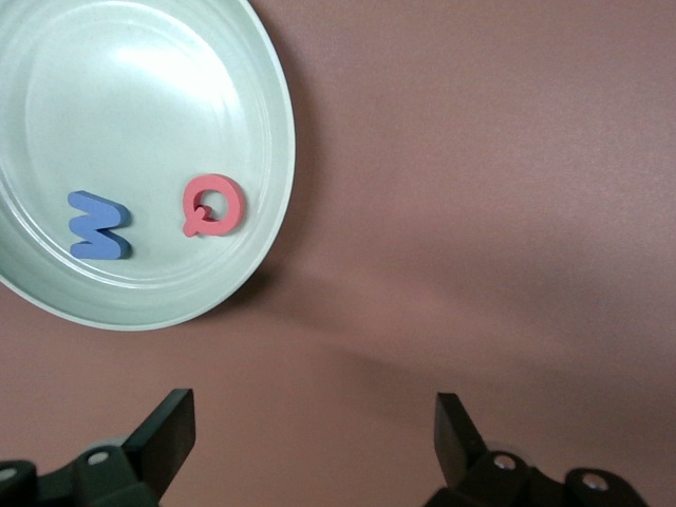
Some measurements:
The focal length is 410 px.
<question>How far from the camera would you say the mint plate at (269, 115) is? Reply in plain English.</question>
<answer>The depth is 0.205 m.</answer>
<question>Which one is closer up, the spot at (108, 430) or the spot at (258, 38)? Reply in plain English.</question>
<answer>That would be the spot at (258, 38).</answer>
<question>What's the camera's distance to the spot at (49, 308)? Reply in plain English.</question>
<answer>Looks like 0.224 m.</answer>
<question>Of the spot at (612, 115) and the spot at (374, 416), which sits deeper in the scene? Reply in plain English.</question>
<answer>That's the spot at (374, 416).</answer>
